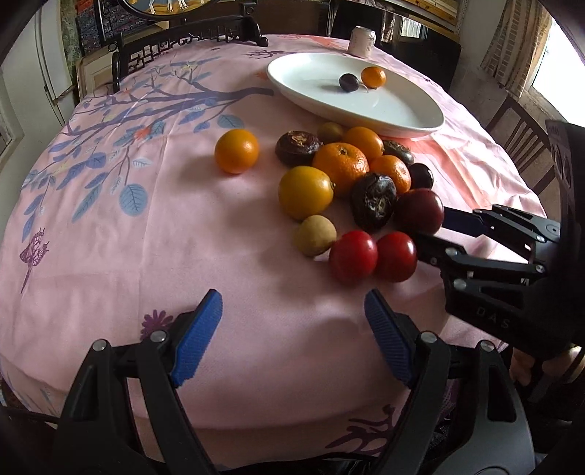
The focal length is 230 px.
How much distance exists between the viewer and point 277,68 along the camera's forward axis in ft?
0.822

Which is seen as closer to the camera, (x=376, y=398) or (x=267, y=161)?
(x=376, y=398)

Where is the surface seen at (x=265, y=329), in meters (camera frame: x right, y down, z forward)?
(-0.015, 0.054, 0.115)

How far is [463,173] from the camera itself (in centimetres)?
21.5

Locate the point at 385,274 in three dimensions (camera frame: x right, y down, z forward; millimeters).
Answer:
(58, 27, 130)

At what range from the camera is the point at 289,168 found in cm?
18.2

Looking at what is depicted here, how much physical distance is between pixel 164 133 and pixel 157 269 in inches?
6.26

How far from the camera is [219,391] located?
92mm

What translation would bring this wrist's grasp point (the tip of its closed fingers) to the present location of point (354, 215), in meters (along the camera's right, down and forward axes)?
(0.041, -0.045, 0.015)

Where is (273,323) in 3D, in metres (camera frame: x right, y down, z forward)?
(-0.011, 0.051, 0.117)

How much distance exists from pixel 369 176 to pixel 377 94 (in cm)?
23.3

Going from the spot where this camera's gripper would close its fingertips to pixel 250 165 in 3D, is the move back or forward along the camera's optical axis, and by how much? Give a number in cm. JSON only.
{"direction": "forward", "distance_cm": 3.7}

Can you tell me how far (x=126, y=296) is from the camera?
0.372 ft

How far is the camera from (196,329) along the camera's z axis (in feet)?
0.269

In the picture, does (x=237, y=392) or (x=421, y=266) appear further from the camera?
(x=421, y=266)

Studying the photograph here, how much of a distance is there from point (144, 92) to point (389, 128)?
1.264 ft

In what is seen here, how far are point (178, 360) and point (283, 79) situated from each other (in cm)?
31.7

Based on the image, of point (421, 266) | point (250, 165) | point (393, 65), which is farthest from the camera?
point (393, 65)

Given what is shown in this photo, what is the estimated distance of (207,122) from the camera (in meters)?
0.212

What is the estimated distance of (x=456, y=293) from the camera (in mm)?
82

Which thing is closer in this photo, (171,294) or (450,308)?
(450,308)

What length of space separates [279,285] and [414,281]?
0.093 m

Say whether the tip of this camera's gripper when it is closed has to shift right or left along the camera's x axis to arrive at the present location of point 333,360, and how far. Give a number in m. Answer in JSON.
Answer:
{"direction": "right", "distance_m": 0.023}

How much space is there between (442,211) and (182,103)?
315 mm

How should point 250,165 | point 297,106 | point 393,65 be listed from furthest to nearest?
point 393,65, point 297,106, point 250,165

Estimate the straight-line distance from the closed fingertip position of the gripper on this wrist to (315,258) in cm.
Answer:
2.6

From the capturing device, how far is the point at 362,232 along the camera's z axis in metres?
0.129
